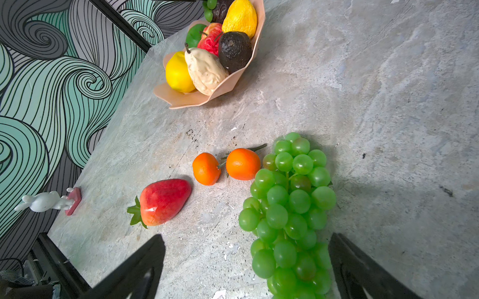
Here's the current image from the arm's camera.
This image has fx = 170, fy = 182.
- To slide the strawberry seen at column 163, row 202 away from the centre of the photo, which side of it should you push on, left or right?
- Right
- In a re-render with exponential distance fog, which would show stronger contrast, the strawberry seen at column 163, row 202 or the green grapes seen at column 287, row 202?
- The green grapes
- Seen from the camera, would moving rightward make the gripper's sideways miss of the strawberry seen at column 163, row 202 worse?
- Yes
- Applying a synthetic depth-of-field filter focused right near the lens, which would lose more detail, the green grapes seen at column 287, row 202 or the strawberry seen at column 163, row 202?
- The strawberry
